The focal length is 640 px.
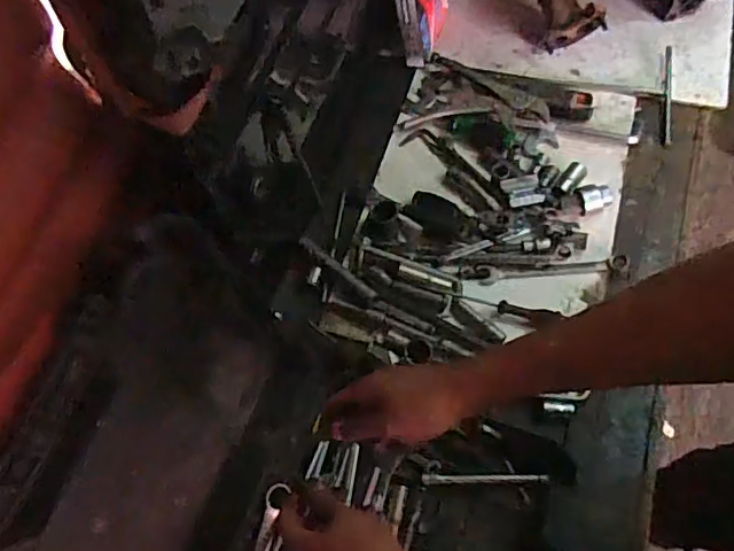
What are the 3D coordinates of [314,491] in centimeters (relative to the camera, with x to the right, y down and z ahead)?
(-4.4, 18.3, 53.9)

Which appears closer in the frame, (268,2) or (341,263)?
(341,263)

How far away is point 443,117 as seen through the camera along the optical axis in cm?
102.8

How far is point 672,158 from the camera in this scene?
0.977m

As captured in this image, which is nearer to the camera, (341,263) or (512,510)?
(512,510)

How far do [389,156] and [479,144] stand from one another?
0.143 m

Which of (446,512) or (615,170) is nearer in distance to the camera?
(446,512)

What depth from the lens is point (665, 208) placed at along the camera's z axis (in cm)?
92.9

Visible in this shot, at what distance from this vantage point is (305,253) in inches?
35.77

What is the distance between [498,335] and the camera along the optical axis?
32.82 inches

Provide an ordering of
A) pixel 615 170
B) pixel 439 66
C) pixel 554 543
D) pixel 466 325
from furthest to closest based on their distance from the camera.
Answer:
pixel 439 66, pixel 615 170, pixel 466 325, pixel 554 543

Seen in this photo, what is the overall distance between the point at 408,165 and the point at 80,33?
0.596 m

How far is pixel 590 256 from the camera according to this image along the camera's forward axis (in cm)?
89.5

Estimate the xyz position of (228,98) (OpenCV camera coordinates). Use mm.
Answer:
(-194, -249, 893)

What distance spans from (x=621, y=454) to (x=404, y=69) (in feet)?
2.371

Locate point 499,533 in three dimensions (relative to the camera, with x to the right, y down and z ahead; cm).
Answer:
(15.1, 29.4, 73.0)

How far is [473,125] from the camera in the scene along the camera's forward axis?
1019mm

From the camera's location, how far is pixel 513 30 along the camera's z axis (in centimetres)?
113.3

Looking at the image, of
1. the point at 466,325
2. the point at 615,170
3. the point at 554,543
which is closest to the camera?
the point at 554,543

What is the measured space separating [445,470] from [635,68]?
2.440 ft

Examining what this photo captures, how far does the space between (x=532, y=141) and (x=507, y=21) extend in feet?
0.947

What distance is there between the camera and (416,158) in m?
0.997

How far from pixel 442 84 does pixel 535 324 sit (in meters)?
0.458
